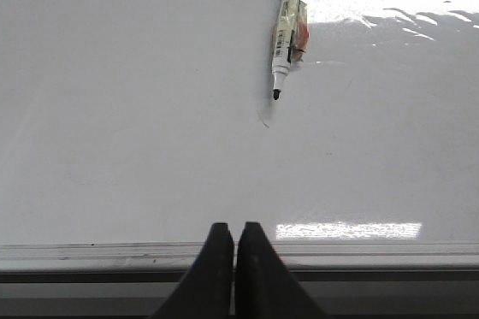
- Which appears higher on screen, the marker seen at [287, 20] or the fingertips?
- The marker seen at [287, 20] is higher in the shot.
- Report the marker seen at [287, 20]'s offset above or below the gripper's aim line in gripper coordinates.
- Shift 3.8 centimeters up.
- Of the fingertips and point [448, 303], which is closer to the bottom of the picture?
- Point [448, 303] is nearer the bottom of the picture than the fingertips.
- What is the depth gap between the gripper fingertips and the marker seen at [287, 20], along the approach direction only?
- The marker seen at [287, 20] is 25.2 centimeters ahead.
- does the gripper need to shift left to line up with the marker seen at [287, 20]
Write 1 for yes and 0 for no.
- 0
